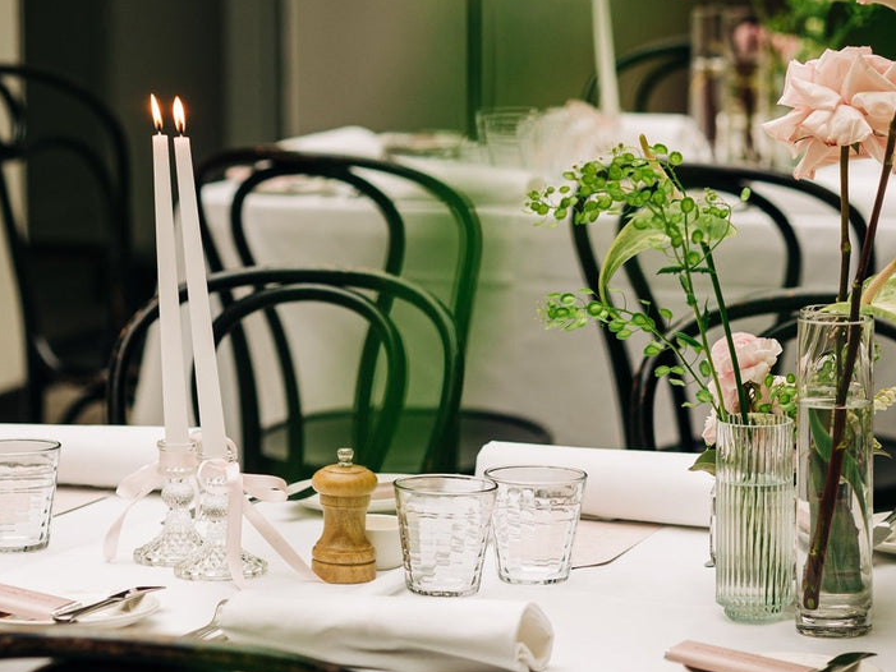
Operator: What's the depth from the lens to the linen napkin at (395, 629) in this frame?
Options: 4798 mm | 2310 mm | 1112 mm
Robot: 2310 mm
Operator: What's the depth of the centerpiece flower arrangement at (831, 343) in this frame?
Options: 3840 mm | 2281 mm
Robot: 2281 mm
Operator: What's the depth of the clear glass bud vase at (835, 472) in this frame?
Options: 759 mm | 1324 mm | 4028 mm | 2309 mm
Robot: 2309 mm
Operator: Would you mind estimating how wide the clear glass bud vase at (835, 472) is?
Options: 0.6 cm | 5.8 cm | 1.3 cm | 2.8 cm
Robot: 5.8 cm
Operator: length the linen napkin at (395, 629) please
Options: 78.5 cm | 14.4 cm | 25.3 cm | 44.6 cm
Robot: 25.3 cm
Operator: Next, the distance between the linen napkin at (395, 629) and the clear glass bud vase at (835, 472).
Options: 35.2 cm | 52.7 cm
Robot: 35.2 cm
